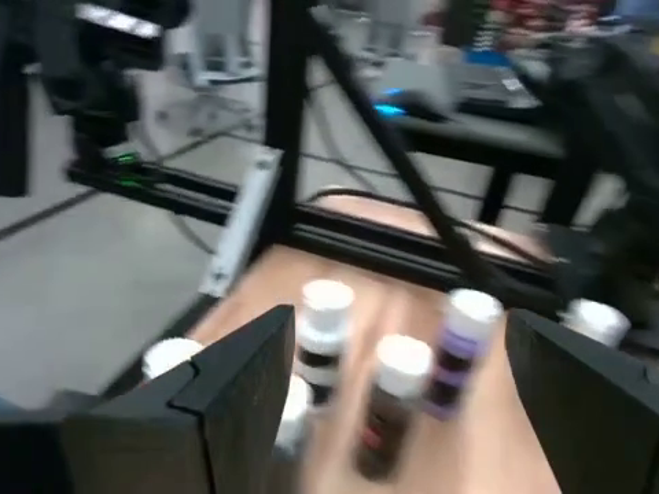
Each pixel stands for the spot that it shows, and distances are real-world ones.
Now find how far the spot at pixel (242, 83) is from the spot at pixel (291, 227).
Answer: 122.5 inches
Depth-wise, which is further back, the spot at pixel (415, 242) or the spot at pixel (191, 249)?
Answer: the spot at pixel (191, 249)
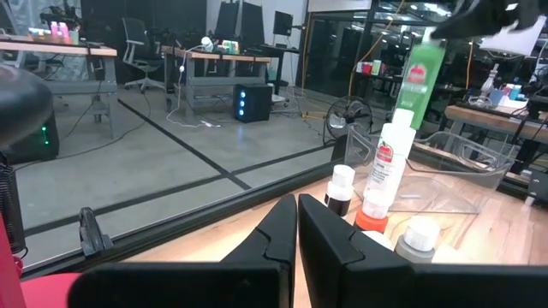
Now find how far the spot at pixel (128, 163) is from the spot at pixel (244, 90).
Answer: 69.6 inches
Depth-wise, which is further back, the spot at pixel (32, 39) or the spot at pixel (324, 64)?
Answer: the spot at pixel (324, 64)
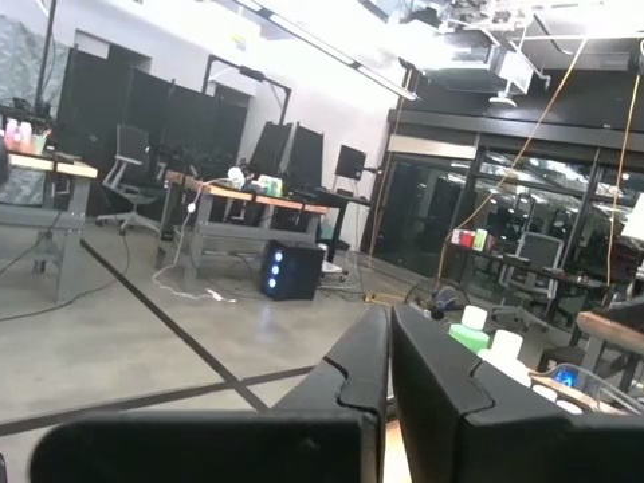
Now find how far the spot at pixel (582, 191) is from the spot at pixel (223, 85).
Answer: 152.3 inches
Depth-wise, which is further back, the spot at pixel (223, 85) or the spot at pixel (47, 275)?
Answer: the spot at pixel (223, 85)
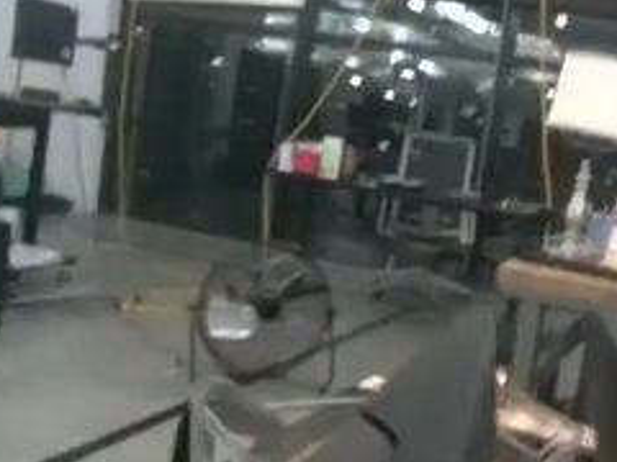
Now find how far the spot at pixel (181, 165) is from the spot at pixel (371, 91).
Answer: 53.5 inches
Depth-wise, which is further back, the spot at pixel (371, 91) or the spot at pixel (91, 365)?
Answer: the spot at pixel (371, 91)
